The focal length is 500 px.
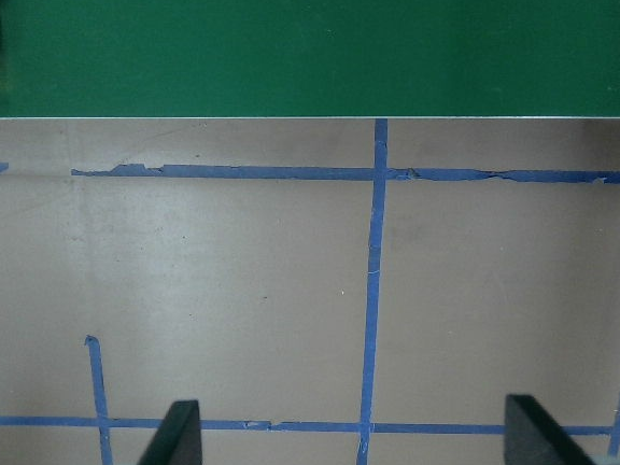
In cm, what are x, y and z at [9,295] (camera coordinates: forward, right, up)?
(43.5, -26.1, -5.5)

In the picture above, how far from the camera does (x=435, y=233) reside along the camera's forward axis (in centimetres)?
41.6

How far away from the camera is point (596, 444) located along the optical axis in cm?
47.0

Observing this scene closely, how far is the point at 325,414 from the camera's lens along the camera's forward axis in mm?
465

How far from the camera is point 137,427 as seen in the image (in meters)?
0.471

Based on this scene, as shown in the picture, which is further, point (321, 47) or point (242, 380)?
point (242, 380)

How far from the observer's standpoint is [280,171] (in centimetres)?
40.3

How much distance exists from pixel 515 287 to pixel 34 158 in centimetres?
41.1

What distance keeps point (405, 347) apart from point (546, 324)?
0.407ft

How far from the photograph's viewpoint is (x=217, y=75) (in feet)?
1.035

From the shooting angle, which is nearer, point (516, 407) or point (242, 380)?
point (516, 407)

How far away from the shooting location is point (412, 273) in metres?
0.426

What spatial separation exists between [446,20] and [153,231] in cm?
27.4

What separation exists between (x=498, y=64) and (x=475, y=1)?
0.133 feet

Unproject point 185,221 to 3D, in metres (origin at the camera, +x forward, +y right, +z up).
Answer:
(0.415, -0.103, 0.009)

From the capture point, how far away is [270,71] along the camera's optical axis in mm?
315

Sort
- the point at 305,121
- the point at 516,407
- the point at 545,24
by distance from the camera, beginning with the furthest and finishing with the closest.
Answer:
the point at 305,121
the point at 545,24
the point at 516,407

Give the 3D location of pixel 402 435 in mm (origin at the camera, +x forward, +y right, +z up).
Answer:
(470, 86, -190)

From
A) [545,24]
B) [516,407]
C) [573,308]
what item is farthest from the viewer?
[573,308]

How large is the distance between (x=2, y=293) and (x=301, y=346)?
0.264 meters

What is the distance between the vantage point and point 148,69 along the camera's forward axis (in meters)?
0.315

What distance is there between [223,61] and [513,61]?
18.2cm

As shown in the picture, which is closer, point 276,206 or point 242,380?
point 276,206
